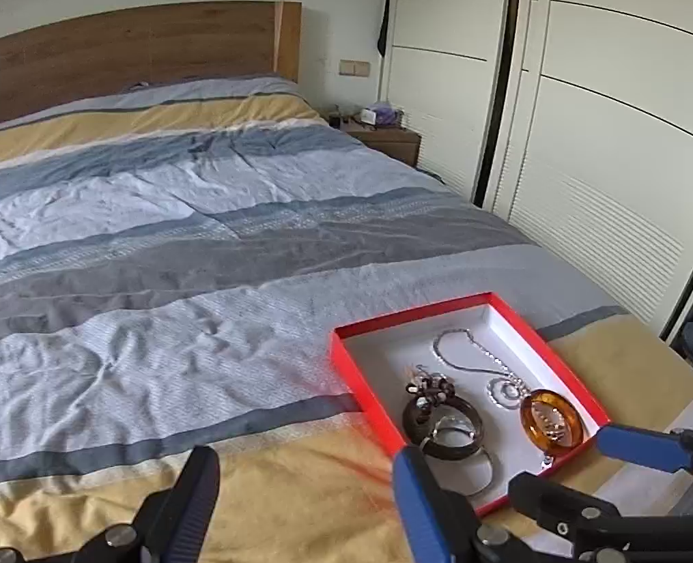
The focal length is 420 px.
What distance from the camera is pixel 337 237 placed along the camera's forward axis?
610 millimetres

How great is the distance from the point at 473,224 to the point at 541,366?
0.375 m

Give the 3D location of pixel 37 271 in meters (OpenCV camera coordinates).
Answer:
(-0.435, -0.031, 0.479)

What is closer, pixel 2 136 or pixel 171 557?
pixel 171 557

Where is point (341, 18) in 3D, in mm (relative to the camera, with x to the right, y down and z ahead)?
(9, -1323, 1795)

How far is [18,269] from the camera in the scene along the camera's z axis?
483mm

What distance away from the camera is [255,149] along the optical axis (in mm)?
1059

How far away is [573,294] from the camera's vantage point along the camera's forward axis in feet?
1.871

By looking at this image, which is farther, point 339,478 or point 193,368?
point 193,368

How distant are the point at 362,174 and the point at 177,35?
47.93 inches

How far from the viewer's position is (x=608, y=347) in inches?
18.30

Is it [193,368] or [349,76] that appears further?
[349,76]

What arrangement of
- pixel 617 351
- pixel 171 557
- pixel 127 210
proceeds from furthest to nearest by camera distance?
1. pixel 127 210
2. pixel 617 351
3. pixel 171 557

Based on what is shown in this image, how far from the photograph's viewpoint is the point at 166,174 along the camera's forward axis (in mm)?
834

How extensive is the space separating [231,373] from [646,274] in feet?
3.963

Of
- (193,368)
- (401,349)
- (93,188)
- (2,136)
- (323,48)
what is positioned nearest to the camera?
(193,368)

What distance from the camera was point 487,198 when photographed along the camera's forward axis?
162.1cm

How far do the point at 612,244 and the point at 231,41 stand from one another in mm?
1656

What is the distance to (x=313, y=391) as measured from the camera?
1.168 feet

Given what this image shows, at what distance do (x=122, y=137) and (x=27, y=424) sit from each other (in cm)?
112.6

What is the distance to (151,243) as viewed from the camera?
56.6cm

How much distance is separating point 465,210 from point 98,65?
1.545 m

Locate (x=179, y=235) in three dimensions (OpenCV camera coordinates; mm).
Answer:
(-247, -75, 590)
